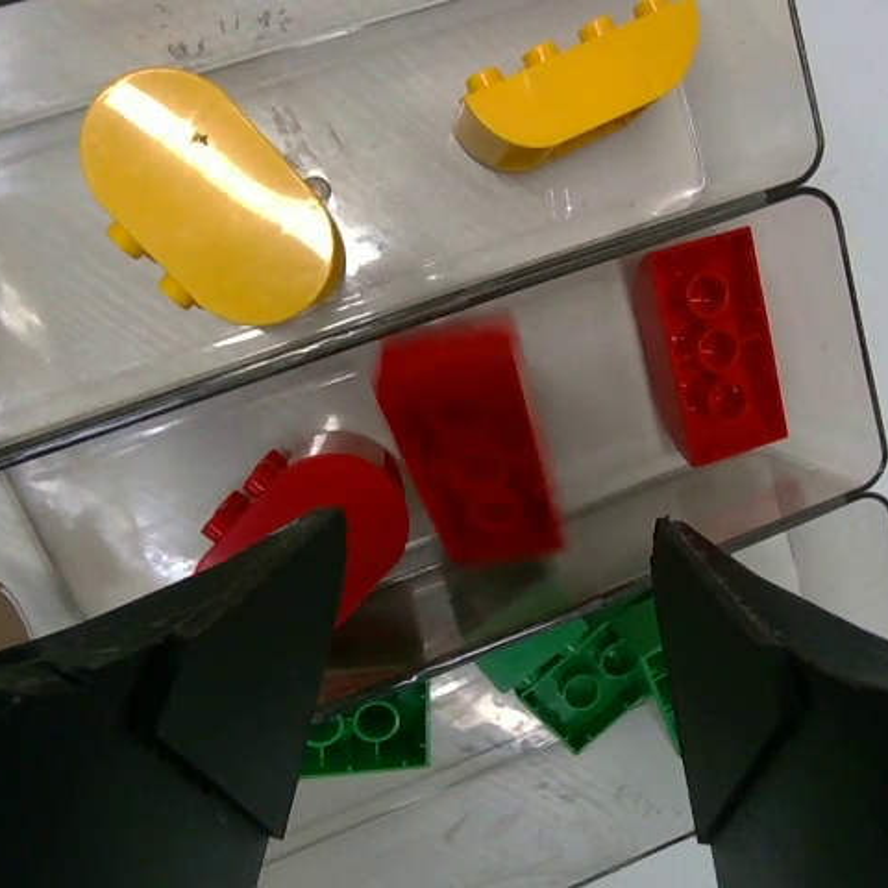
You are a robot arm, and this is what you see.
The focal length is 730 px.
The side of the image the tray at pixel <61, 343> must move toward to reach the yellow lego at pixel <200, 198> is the right.
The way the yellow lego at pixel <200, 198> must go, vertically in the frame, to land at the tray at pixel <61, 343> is down.
